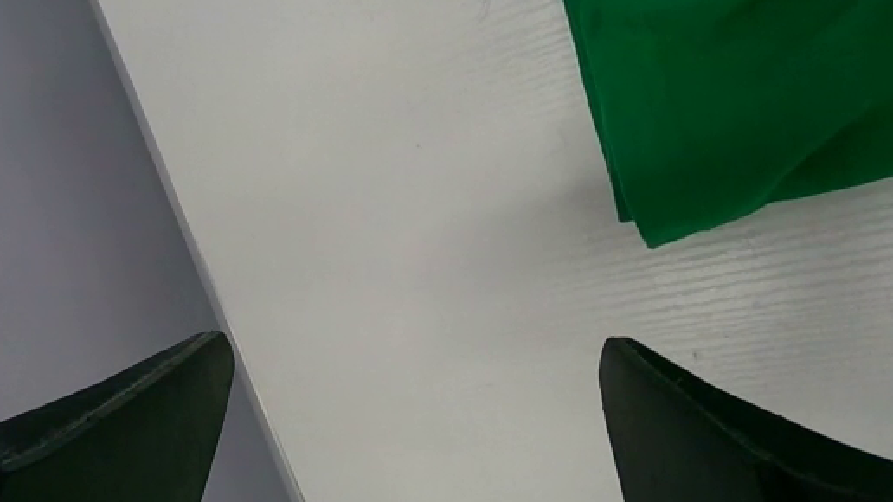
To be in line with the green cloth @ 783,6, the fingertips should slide 99 mm right.
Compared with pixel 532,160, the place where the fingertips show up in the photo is lower.
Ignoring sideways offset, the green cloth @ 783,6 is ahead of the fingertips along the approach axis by 90 mm.
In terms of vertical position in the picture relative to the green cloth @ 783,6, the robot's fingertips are further down.
